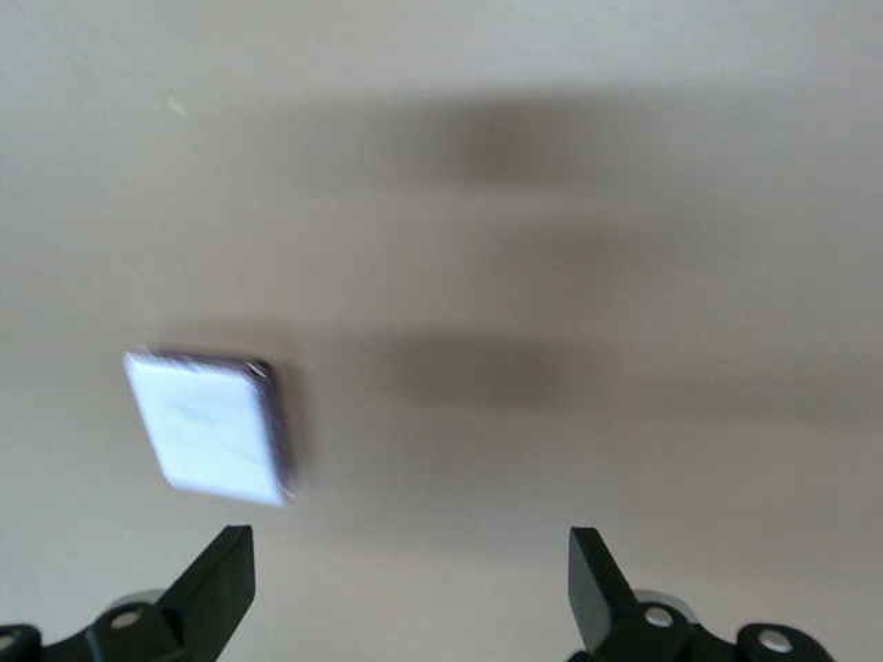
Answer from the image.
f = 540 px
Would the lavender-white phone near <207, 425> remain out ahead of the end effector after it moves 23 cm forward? Nope
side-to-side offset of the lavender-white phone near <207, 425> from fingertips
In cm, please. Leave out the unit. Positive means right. -11.6
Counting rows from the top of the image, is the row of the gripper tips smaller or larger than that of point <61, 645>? Smaller
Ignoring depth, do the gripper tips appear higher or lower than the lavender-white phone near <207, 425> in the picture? Lower
